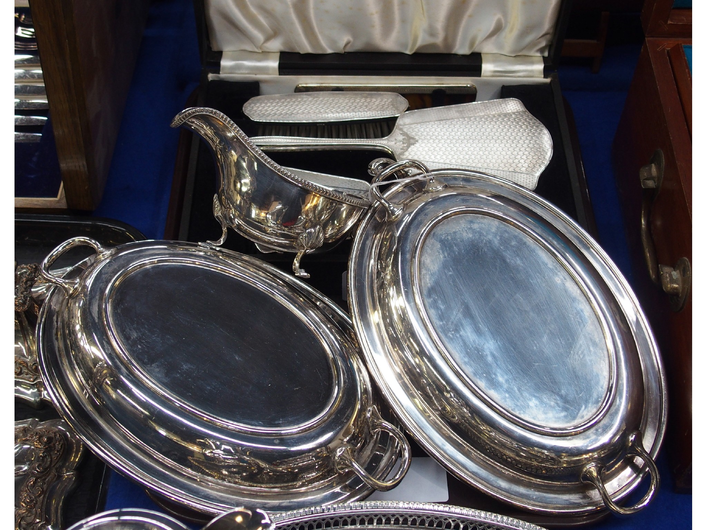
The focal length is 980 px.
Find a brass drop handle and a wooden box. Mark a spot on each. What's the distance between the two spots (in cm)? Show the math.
Brass drop handle: at (655, 271), depth ≈ 66.3 cm
Wooden box: at (662, 222), depth ≈ 66.3 cm
Offset across the image ≈ 3.3 cm
Depth offset = 66.3 − 66.3 = 0.0 cm
Straight-line distance = √(offset across the image² + depth offset²) = √(3.3² + 0.0²) = 3.3 cm
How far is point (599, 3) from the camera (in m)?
0.848
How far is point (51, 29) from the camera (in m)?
0.630
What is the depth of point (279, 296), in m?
0.623
